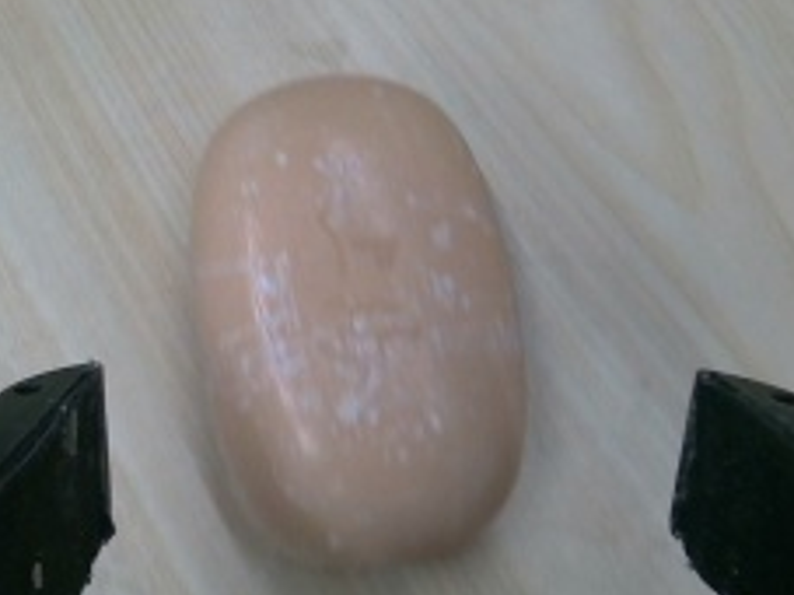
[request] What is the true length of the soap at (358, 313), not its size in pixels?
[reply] Approximately 8.9 cm.
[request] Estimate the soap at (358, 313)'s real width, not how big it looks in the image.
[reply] Approximately 5.7 cm.
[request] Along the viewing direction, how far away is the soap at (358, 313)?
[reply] Approximately 12.9 cm.
